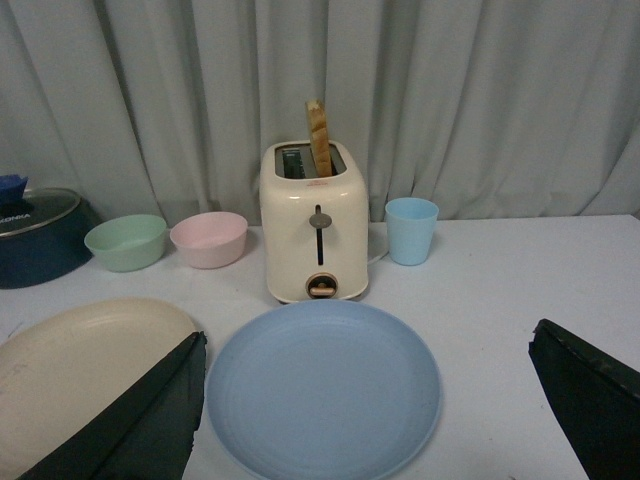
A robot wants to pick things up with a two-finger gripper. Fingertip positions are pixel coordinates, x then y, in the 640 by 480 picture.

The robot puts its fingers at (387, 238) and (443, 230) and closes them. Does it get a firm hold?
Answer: Yes

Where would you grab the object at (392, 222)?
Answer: [[379, 231], [440, 237]]

